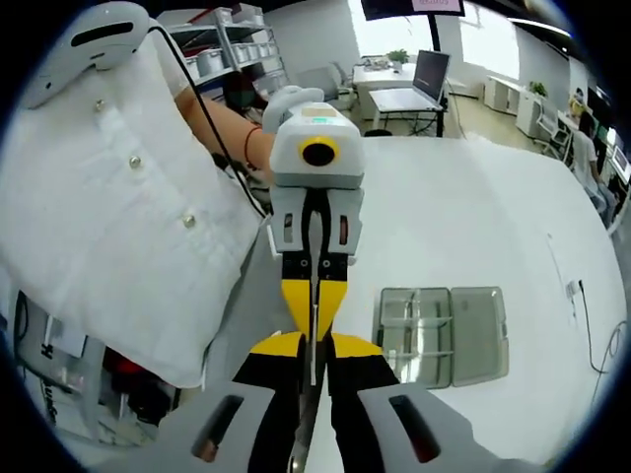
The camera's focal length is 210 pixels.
From the camera, how far is point (390, 127)?
Answer:
2.317 meters
From the camera, how far is point (189, 377)?
Answer:
0.178 meters
From the camera, how far is point (414, 393)?
Answer:
0.050 meters
From the camera, how far is point (156, 276)?
Answer:
0.152 meters
From the camera, how far is point (279, 229)?
Answer:
0.166 meters
From the camera, how far is point (352, 147)?
Answer:
0.136 meters
What depth would a depth sensor at the camera report for point (330, 120)?
Answer:
0.128 meters
In three-dimensional space, how far apart are point (390, 127) and point (156, 276)?
Answer:
2.872 meters
